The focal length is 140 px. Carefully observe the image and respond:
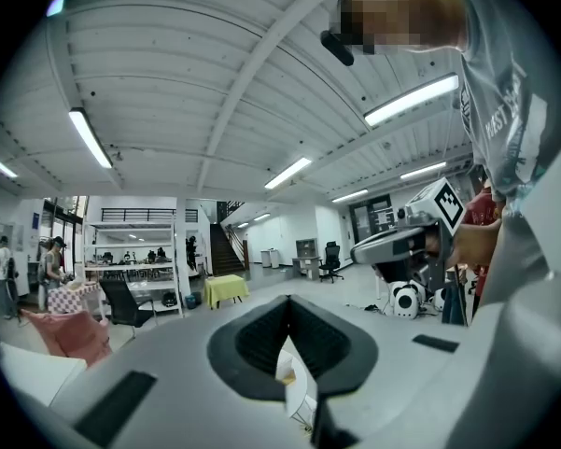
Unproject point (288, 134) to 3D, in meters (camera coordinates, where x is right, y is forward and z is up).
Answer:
(0.118, 1.955, 1.385)

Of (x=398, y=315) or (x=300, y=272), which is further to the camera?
(x=300, y=272)

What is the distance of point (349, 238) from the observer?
17.724ft

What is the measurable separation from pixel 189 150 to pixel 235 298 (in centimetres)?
316.3

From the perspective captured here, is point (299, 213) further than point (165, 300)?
Yes

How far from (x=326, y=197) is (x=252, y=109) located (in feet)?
12.919

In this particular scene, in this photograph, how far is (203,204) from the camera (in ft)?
22.397

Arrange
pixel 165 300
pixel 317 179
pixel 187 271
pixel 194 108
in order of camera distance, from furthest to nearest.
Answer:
pixel 317 179, pixel 187 271, pixel 165 300, pixel 194 108

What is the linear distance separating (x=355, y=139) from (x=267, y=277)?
4.076 metres

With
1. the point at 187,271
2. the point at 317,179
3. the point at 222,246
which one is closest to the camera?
the point at 187,271

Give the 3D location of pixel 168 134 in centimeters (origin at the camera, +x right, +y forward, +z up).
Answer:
(-160.3, 151.1, 127.4)

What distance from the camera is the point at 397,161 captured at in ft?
8.763

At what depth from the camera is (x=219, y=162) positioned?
8.059 feet

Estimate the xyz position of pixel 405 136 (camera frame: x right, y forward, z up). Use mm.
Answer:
(2295, 1800, 1655)

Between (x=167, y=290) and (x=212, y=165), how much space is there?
272.4cm

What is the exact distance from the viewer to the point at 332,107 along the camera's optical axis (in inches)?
56.78

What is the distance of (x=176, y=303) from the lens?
2.213 metres

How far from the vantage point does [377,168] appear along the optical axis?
3113 mm

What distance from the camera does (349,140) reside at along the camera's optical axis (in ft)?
6.850

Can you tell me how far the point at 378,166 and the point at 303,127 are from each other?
8.116 ft

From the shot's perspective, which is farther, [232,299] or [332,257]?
[332,257]

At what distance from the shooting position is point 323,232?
14.444 ft

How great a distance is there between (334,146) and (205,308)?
407.2 centimetres
